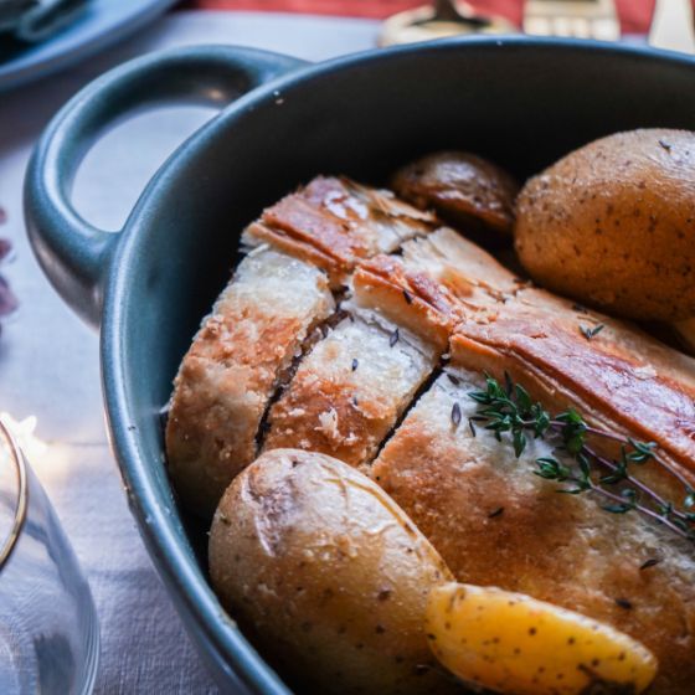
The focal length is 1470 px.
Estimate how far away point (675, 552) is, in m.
0.343
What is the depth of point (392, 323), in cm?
38.5
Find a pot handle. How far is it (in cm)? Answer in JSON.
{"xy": [91, 118], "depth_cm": 42.1}
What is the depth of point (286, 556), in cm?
33.5
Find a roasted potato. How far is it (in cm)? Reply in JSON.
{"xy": [327, 576], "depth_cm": 33.3}
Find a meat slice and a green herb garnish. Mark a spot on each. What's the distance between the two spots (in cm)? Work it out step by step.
Meat slice: at (271, 323), depth: about 38.5 cm
Green herb garnish: at (581, 456), depth: about 35.2 cm
Gap across the image: about 8.3 cm
Depth gap = 38.5 - 35.2 = 3.3 cm
Distance = sqrt(gap across the image^2 + depth gap^2) = sqrt(8.3^2 + 3.3^2) = 8.9 cm
